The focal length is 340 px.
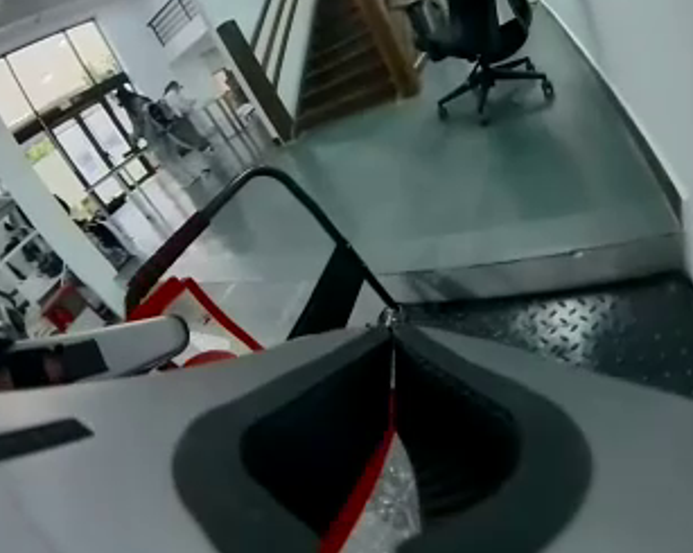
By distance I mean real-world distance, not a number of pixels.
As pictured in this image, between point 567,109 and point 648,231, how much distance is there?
0.622 metres

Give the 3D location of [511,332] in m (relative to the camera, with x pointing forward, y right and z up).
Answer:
(0.845, 0.415, -0.161)

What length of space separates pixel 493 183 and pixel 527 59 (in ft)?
2.680

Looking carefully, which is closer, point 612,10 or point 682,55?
point 682,55

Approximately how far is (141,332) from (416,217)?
1060 millimetres

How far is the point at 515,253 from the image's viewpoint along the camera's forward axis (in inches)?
32.17

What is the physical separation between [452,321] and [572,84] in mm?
1028

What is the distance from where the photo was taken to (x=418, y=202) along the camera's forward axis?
1.207 metres

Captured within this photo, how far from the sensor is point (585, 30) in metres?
0.923

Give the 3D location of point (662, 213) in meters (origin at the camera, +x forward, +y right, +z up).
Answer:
(0.602, 0.734, 0.099)

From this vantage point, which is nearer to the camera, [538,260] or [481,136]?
[538,260]

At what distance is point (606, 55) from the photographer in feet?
2.626

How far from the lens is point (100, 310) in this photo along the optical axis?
9.117 ft

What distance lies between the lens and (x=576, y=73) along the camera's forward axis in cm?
102.0

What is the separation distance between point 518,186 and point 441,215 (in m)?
0.269

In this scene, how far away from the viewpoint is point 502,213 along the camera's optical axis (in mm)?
938

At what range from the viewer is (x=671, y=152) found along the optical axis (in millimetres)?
535

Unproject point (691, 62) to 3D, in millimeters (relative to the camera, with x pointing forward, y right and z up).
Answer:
(324, 583, 317)

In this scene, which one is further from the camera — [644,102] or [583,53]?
[583,53]

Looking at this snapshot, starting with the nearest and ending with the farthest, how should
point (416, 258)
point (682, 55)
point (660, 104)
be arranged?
point (682, 55), point (660, 104), point (416, 258)

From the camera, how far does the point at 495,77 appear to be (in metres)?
1.312

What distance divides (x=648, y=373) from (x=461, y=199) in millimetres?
740

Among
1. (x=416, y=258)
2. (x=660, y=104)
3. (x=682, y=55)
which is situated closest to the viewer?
(x=682, y=55)
